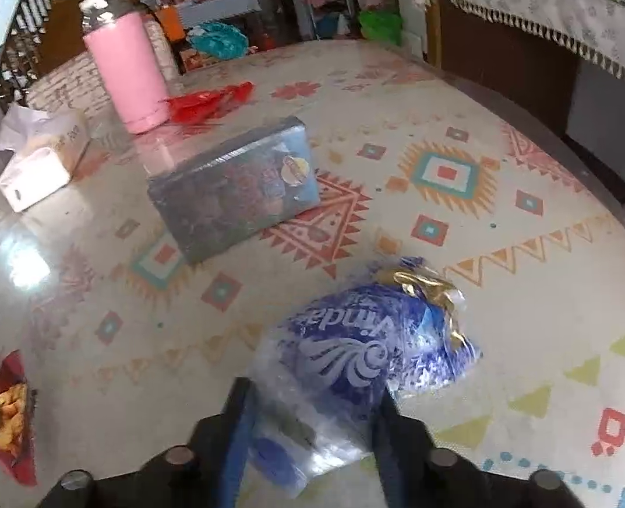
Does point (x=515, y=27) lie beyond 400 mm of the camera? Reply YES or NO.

YES.

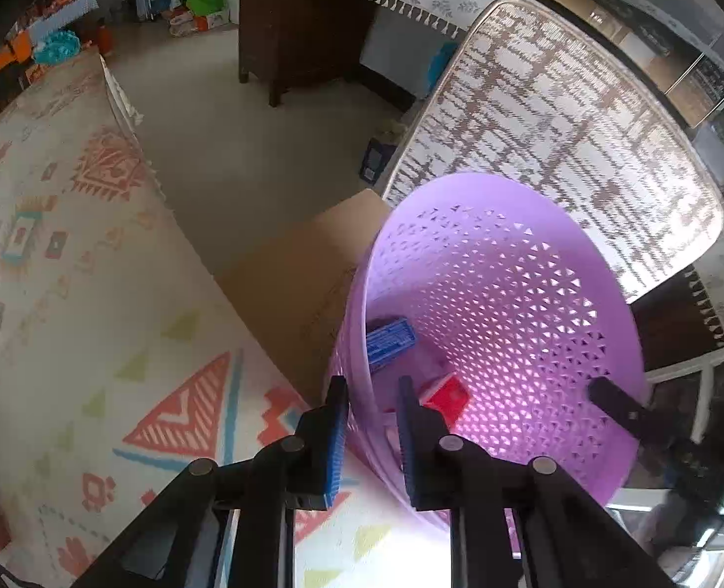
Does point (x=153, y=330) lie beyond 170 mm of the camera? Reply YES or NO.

NO.

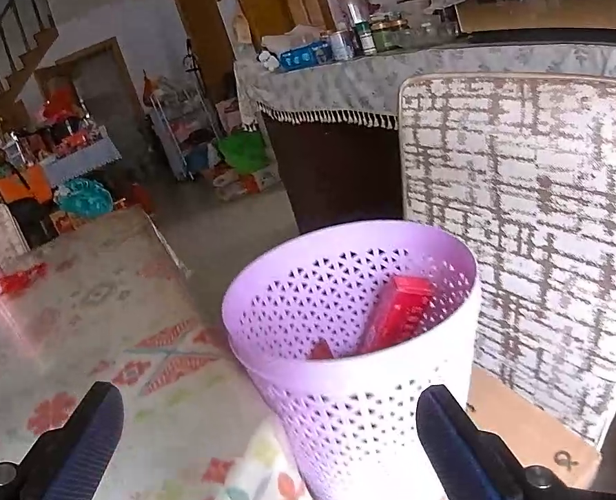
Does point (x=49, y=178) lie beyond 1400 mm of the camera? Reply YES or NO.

YES.

